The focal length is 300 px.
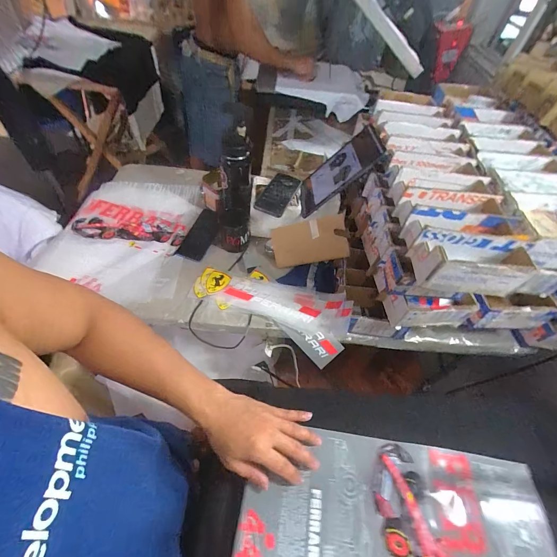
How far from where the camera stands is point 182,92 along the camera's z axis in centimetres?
207.6

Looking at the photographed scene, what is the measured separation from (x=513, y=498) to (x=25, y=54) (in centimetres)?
232.0

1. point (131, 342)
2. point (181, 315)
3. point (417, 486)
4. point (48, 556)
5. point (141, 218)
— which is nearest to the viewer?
point (48, 556)

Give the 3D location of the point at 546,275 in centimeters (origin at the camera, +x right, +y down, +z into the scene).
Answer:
(53.8, -0.7, 60.6)

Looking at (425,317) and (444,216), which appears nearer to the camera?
(444,216)

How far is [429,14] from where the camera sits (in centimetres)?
132.6

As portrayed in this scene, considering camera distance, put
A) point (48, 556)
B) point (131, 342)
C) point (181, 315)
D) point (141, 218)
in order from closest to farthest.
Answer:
point (48, 556), point (131, 342), point (181, 315), point (141, 218)

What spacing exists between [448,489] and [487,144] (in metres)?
0.744

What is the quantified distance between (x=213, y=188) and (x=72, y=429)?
824 millimetres

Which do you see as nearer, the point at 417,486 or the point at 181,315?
the point at 417,486

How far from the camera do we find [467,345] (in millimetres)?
759

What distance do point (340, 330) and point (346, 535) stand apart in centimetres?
39.1

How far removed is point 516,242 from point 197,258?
0.726m

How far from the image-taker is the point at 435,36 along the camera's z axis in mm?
1396

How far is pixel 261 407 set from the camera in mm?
447

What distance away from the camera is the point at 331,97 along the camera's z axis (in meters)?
1.440

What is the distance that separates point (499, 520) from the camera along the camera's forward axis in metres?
0.422

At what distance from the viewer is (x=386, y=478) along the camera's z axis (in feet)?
1.455

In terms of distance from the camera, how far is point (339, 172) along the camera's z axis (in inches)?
32.25

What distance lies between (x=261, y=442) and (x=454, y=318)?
0.485m

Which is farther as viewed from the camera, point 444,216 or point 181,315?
point 181,315

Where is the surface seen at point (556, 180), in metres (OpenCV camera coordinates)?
(0.601, -0.213, 0.654)

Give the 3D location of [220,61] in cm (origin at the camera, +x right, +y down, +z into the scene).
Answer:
(-26.8, -101.2, 140.7)
